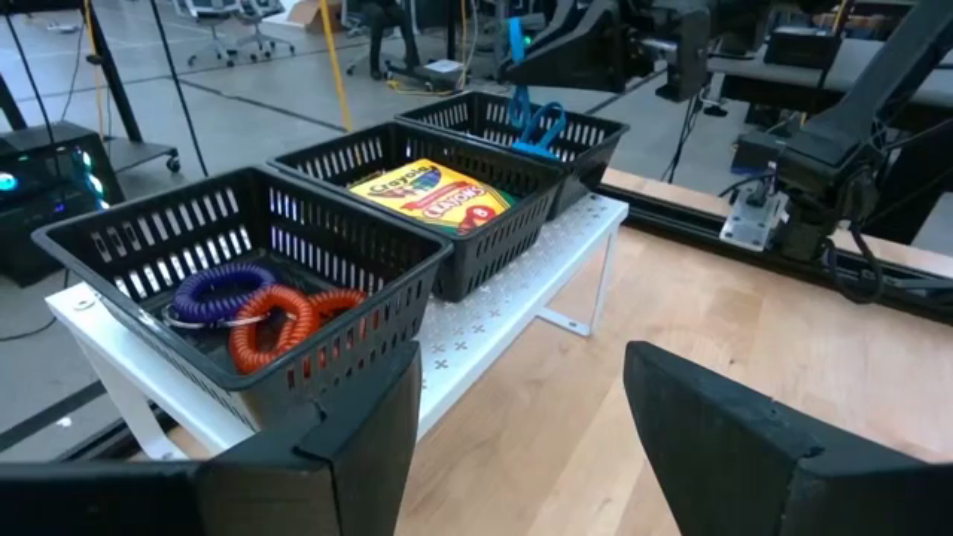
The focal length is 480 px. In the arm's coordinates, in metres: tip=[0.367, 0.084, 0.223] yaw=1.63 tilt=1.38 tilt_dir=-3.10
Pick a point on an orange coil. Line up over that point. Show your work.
Orange coil: at (276, 297)
Where the gripper would land: below the image
Offset right in the image ≈ -0.108 m
Offset up in the image ≈ 0.117 m
Image right, in the arm's axes = (cos(yaw), sin(yaw)) = (cos(1.63), sin(1.63)) = (-0.059, 0.998)
Image up, in the arm's axes = (-sin(yaw), cos(yaw)) = (-0.998, -0.059)
Move = offset right * image right + offset up * image up = -0.108 * (-0.059, 0.998) + 0.117 * (-0.998, -0.059) = (-0.110, -0.115) m
Goal = tip + move = (0.367, 0.084) + (-0.110, -0.115) = (0.257, -0.031) m
Length of the move = sqrt((-0.110)^2 + (-0.115)^2) = 0.159 m
Lined up already (within 0.02 m)? 0.159 >= 0.02, so no
